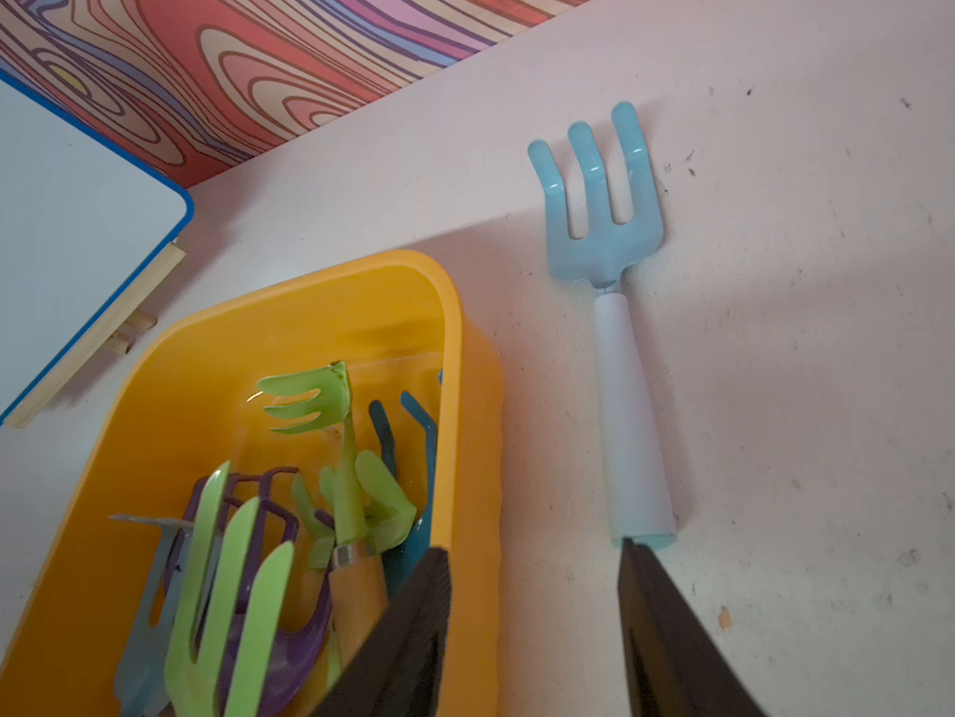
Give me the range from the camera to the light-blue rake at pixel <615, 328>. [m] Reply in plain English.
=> Depth: 0.211 m.
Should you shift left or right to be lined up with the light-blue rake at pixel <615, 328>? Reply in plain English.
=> Pretty sure it's right.
